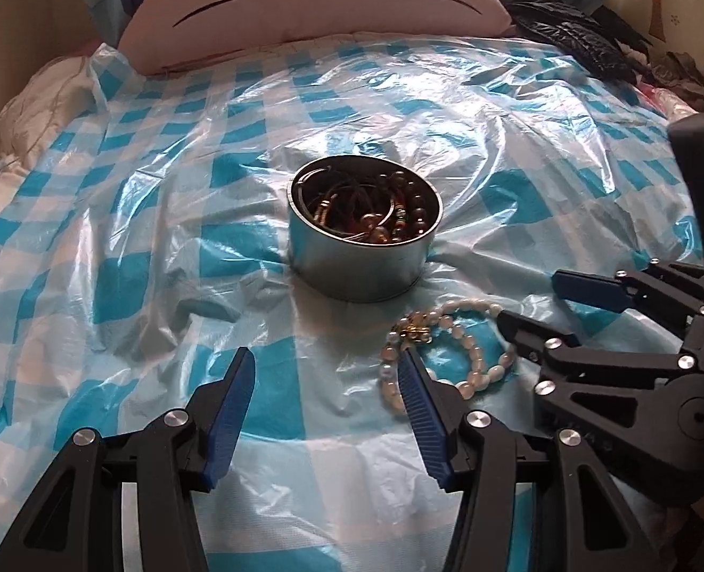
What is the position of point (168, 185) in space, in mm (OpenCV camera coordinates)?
(-172, -94, 264)

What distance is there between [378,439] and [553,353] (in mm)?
84

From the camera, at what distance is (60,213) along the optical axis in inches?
9.99

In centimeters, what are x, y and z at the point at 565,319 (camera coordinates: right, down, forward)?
(13.4, 2.2, 17.3)

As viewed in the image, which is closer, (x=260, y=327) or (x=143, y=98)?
(x=260, y=327)

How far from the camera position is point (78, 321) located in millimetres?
179

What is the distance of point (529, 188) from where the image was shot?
0.242 meters

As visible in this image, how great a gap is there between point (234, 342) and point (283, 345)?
29 mm

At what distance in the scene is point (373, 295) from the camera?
19.9cm

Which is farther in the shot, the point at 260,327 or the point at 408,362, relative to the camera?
the point at 260,327

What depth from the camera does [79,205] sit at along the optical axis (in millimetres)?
266

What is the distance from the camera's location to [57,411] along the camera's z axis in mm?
131

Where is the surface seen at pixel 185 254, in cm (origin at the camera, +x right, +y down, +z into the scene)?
(-11.2, -2.1, 20.0)

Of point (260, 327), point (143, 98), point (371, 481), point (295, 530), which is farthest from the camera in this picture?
point (143, 98)

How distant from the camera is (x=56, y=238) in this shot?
0.733ft

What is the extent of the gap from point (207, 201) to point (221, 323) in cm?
11.2

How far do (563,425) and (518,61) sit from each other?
72.5 centimetres

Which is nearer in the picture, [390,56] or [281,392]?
[281,392]

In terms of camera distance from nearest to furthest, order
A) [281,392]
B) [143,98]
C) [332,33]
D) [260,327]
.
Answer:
[281,392], [260,327], [143,98], [332,33]

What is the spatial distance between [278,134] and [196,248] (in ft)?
0.630

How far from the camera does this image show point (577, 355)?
10.5cm

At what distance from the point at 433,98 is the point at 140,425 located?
470 millimetres

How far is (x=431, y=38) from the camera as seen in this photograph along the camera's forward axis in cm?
62.7
